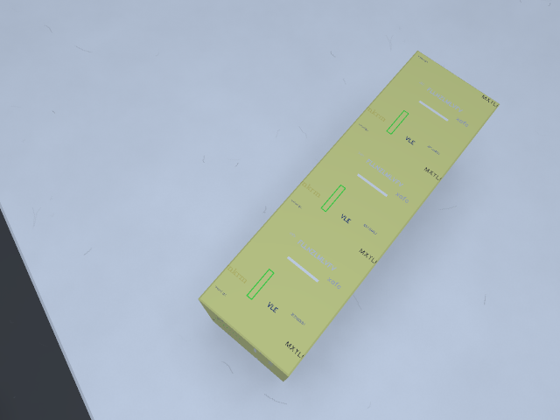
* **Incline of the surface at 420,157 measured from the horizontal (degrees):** 0
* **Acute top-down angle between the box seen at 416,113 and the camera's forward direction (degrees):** 35
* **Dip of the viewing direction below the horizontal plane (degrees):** 70
